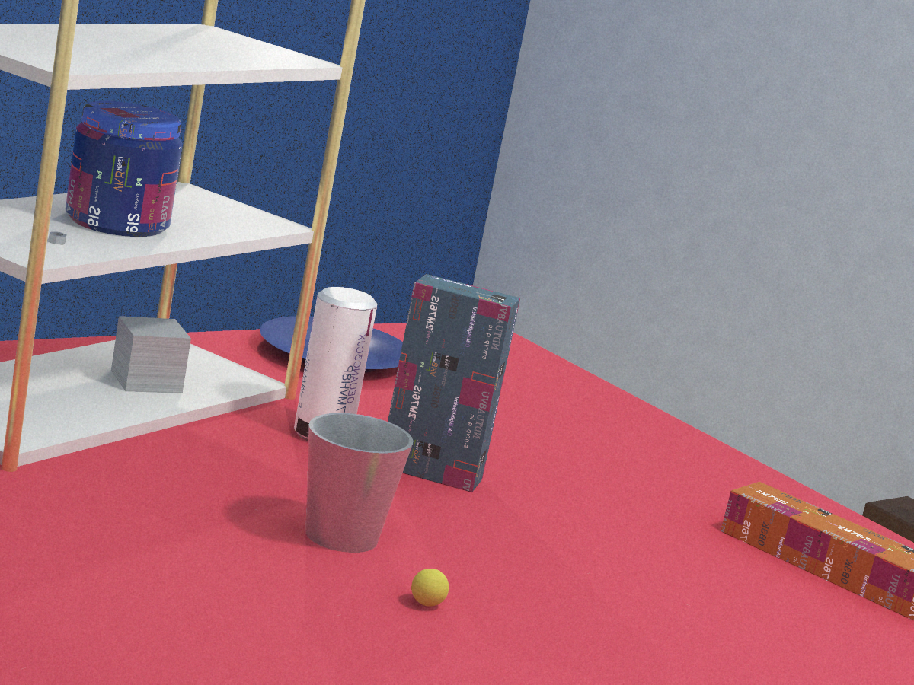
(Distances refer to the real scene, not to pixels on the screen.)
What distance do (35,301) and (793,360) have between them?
3.180 meters

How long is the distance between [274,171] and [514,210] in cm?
78.3

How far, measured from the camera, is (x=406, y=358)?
1609mm

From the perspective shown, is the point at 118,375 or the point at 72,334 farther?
the point at 72,334

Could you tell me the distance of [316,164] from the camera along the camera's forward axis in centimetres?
457.9

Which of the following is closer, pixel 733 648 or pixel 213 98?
pixel 733 648

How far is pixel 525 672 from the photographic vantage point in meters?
1.314

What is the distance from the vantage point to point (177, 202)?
172.1 centimetres

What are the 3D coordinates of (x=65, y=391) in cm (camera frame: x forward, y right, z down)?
(163.7, -34.2, 4.3)

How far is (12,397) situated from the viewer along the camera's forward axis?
1.459 metres

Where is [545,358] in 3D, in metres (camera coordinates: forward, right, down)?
(2.050, 0.097, 0.017)

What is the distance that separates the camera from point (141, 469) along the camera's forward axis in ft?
5.021

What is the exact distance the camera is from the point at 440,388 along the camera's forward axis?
5.275 feet

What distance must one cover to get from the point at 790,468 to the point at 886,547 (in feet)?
9.522

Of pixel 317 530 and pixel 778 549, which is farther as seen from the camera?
pixel 778 549

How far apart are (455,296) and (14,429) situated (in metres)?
0.380

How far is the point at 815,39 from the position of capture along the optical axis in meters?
4.307
